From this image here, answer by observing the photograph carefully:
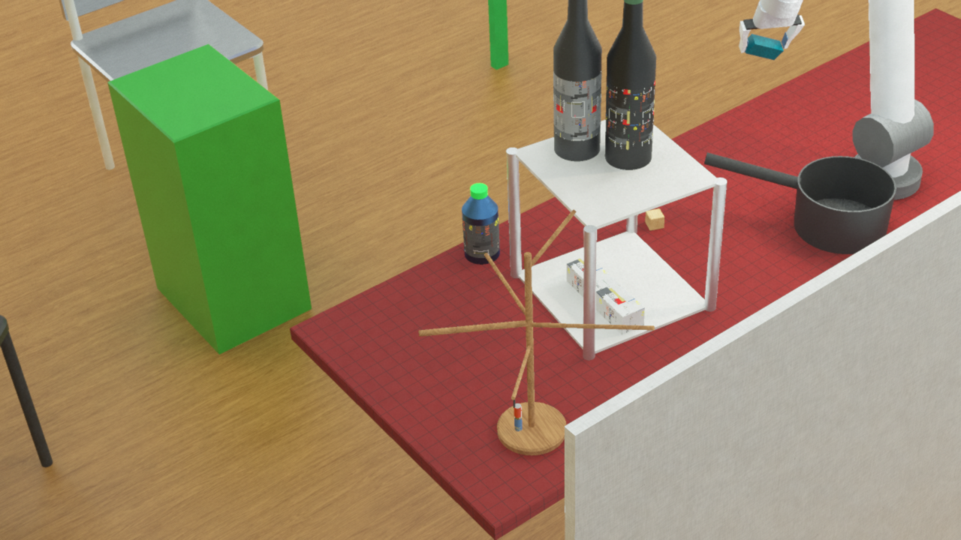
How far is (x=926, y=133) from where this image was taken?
2.538 m

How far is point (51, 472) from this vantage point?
3.370 meters

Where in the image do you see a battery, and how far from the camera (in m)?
(518, 417), 1.884 m

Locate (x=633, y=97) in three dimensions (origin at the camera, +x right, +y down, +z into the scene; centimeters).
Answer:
(23.5, -26.6, 214.8)

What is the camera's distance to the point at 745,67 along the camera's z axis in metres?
4.696

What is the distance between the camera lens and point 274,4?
5178mm

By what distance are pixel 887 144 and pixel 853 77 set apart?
450 millimetres

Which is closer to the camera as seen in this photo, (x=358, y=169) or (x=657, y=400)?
(x=657, y=400)

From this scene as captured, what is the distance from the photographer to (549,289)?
94.97 inches

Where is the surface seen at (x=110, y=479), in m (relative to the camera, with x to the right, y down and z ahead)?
(-0.886, 0.503, 3.345)

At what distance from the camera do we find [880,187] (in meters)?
2.516

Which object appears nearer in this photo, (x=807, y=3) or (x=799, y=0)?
(x=799, y=0)

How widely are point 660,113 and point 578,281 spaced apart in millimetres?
2213

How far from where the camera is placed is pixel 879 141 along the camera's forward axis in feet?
8.269

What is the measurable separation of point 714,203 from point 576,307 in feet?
1.010

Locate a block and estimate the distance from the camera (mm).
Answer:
(763, 47), 2742 mm

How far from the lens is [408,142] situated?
14.508 feet

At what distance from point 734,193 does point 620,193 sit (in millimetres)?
502

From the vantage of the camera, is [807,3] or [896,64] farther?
[807,3]
